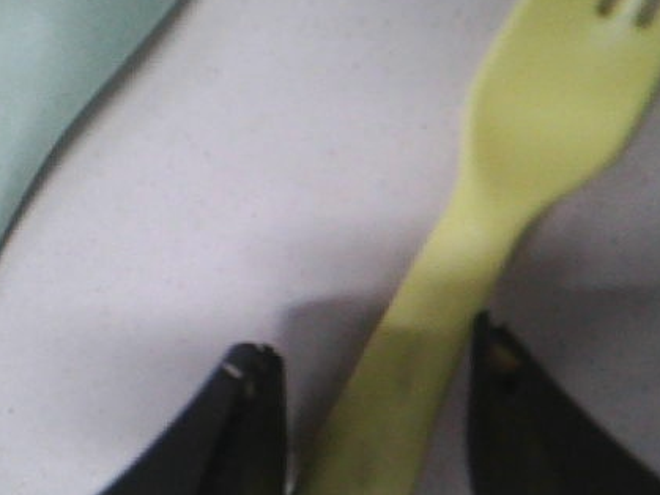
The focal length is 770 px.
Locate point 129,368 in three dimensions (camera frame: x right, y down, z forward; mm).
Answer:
(-36, 21, 143)

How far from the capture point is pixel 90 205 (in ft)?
0.463

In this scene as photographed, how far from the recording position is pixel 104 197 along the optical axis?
0.141 meters

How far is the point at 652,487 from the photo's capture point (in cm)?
7.5

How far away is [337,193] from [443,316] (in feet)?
0.091

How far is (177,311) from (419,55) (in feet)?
0.202

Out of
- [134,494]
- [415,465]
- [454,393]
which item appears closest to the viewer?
[134,494]

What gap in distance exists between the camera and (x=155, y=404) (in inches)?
5.64

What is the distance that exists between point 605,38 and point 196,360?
8.7 cm

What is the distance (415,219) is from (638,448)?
1.98 inches

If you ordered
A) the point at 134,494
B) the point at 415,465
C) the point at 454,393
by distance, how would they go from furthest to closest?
the point at 415,465 > the point at 454,393 > the point at 134,494

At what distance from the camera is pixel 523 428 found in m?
0.088

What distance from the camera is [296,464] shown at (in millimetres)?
98

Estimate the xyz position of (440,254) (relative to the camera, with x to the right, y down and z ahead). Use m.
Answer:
(0.017, 0.001, 0.122)

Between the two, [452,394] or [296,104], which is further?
[296,104]

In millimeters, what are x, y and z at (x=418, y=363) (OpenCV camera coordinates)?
(14, 18, 122)

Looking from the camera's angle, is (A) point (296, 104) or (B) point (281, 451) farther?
(A) point (296, 104)

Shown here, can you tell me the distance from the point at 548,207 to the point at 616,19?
31 millimetres

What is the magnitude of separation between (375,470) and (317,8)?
0.075 metres

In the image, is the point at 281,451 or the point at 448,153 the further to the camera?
the point at 448,153

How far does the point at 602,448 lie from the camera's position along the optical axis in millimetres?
82

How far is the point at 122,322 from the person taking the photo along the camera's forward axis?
0.468ft

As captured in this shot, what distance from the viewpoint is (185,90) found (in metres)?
0.135
